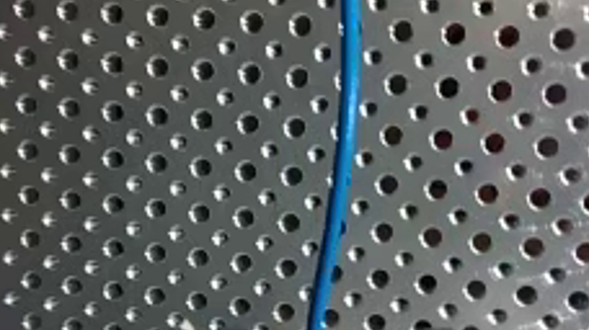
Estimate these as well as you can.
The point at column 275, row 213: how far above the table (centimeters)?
~0.0 cm
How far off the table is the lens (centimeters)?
~31.5 cm
